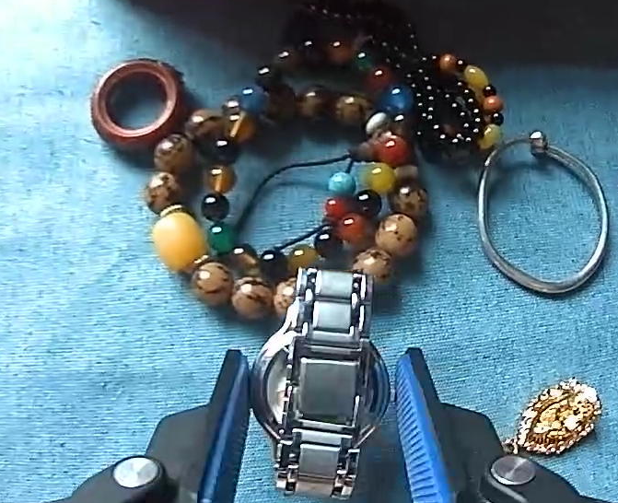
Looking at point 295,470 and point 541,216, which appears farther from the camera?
point 541,216

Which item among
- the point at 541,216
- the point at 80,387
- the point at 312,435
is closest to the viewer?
the point at 312,435

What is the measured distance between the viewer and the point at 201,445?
0.305 feet

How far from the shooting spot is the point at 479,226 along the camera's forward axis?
0.537ft

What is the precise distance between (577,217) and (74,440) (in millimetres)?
167

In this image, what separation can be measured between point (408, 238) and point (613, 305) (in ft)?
0.245

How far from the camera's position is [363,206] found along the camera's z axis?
0.510ft

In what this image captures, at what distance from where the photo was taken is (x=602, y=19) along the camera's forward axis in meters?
0.189

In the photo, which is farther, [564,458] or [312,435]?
[564,458]

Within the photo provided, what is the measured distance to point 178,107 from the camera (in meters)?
0.159

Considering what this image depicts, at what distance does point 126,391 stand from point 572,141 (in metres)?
0.161

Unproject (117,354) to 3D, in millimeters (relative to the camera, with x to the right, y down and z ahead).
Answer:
(-53, 29, 148)

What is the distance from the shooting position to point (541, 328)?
0.522 ft

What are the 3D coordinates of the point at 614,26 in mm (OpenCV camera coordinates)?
(122, -89, 189)

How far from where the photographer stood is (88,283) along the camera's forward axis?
0.501 feet

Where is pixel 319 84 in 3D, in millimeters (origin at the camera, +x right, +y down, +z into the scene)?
(3, -49, 162)

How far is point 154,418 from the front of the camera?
0.146m

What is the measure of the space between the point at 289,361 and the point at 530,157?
0.108 metres

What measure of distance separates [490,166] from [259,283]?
0.078 metres

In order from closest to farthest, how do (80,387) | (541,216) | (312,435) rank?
(312,435) → (80,387) → (541,216)

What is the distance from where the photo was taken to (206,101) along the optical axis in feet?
0.550

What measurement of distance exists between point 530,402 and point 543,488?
3.23 inches
